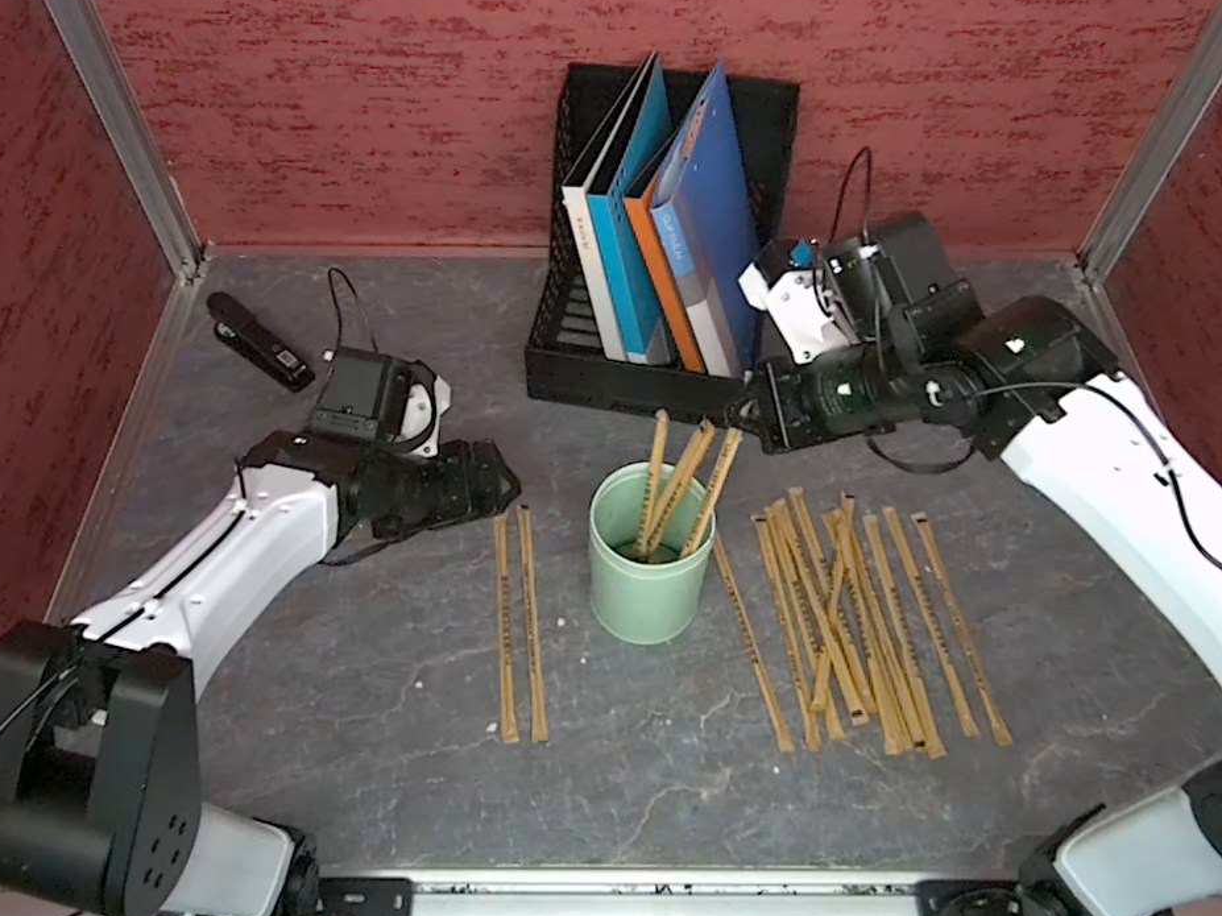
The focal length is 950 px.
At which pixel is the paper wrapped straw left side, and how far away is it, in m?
(539, 733), 0.855 m
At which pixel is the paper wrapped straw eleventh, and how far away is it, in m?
(857, 711), 0.850 m
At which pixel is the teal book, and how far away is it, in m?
(626, 241), 0.896 m
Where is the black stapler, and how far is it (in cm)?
(233, 322), 111.0 cm
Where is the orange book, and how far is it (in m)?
(640, 207), 0.867 m
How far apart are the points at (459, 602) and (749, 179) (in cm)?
57.0
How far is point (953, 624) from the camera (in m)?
0.921
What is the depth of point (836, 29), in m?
1.004
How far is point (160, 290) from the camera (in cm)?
124.2
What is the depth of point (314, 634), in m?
0.916
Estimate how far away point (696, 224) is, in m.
0.906
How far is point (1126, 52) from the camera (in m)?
1.040
